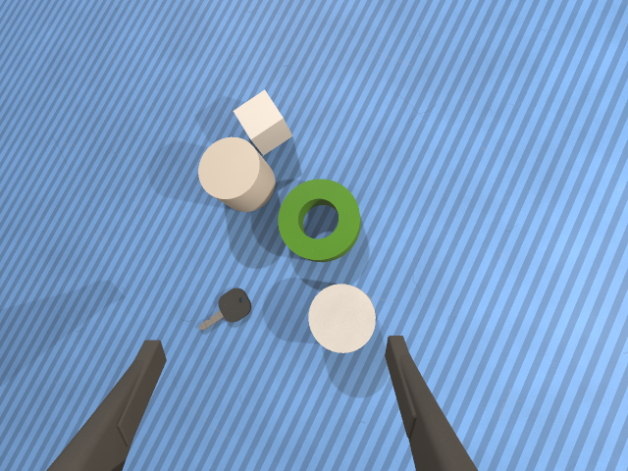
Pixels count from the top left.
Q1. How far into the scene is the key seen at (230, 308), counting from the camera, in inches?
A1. It's about 10.7 in away.

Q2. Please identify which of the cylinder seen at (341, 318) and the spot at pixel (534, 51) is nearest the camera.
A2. It's the cylinder seen at (341, 318).

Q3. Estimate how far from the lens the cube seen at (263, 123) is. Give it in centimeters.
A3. Looks like 26.4 cm.

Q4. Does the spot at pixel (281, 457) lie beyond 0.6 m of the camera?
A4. No

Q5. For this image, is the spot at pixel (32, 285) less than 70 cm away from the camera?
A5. Yes

